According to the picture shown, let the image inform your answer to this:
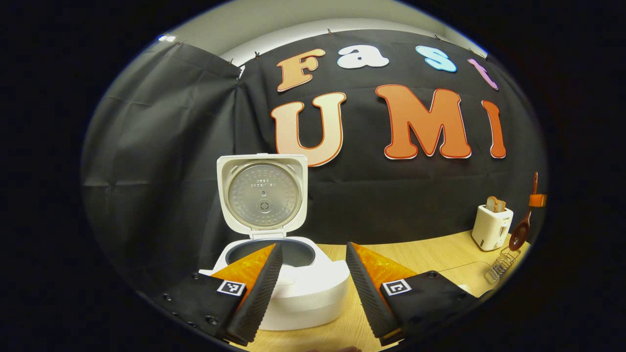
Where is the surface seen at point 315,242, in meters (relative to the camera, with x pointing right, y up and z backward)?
(0.009, -0.311, -0.630)

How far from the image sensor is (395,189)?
47.4cm

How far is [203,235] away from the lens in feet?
1.711

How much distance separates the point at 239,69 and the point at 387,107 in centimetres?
113.7

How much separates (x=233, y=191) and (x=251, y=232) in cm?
14.3

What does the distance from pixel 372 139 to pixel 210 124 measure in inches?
29.22

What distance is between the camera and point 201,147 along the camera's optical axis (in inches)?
22.78

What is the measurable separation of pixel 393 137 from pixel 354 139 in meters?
0.130

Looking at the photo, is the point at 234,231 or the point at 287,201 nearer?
the point at 287,201

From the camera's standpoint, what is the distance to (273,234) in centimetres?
41.5

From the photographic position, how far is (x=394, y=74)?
40.7 cm

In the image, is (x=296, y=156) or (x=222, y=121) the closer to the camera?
(x=296, y=156)

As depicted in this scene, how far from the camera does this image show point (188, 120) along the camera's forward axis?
49.2 centimetres

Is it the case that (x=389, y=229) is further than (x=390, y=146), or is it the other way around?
(x=389, y=229)

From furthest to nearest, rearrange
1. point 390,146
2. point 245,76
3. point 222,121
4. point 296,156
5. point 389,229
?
point 245,76
point 222,121
point 389,229
point 390,146
point 296,156

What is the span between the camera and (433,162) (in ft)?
1.305

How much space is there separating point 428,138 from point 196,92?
1049 mm

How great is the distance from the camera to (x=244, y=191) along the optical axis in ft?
1.244

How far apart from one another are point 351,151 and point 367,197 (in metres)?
0.187

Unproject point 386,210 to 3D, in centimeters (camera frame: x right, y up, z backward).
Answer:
(25.9, -12.8, -50.4)

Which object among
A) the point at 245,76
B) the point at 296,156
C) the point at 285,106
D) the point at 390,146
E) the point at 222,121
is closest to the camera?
the point at 296,156

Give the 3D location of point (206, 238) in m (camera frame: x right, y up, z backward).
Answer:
(-0.472, -0.300, -0.529)

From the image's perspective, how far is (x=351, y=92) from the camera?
46.5 centimetres
